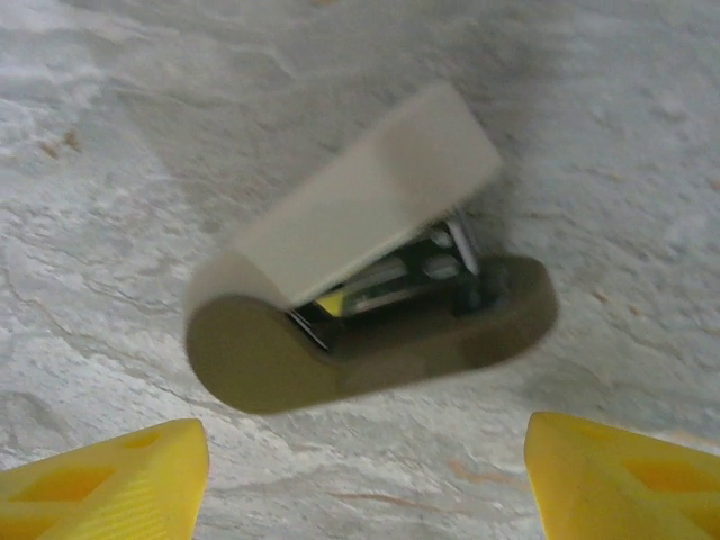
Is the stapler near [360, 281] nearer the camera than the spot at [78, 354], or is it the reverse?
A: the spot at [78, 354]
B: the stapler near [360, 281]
B
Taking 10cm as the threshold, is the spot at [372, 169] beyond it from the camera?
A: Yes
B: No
B
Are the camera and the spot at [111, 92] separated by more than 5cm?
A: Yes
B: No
A
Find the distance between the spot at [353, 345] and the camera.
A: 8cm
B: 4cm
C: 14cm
A
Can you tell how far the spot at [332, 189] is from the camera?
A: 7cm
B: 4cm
A
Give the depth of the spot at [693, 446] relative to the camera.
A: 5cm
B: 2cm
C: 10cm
C
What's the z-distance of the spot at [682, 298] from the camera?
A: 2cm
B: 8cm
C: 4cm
B
